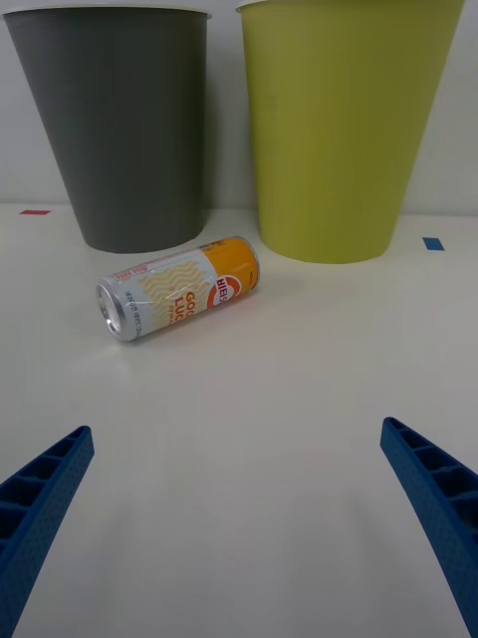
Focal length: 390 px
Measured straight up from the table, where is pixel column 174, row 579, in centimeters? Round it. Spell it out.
zero centimetres
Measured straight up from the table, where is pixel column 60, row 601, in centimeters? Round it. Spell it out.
zero centimetres
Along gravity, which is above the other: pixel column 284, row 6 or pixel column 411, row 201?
pixel column 284, row 6
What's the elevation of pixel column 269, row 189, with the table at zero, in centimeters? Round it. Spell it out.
seven centimetres
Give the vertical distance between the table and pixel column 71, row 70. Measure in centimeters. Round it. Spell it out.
eighteen centimetres
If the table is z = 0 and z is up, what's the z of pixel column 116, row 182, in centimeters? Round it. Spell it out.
eight centimetres
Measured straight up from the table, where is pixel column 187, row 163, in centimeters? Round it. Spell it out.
nine centimetres
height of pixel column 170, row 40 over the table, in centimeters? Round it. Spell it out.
twenty centimetres
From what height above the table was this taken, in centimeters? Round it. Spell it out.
nineteen centimetres
